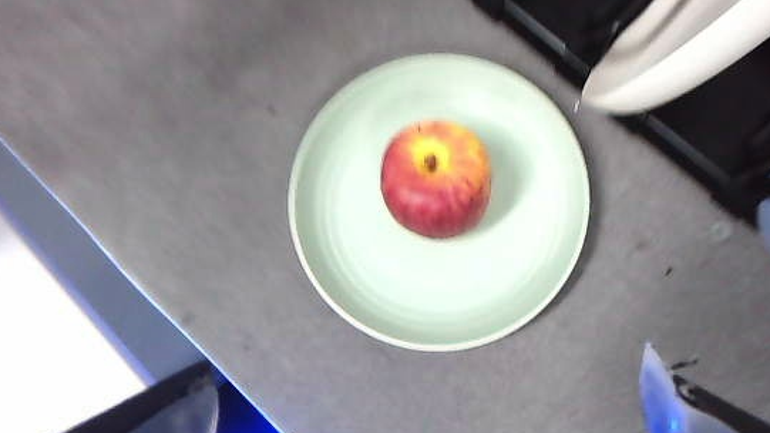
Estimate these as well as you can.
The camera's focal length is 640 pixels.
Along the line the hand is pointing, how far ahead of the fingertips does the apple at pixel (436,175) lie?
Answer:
25.7 centimetres
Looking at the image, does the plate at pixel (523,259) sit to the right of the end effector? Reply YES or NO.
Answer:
YES
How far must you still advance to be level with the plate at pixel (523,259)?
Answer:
28.7 centimetres
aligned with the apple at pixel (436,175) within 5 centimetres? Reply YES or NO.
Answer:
YES
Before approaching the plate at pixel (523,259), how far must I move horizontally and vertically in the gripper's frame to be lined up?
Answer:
6.1 centimetres right, 8.7 centimetres down
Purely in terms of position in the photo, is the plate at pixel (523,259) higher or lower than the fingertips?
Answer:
higher
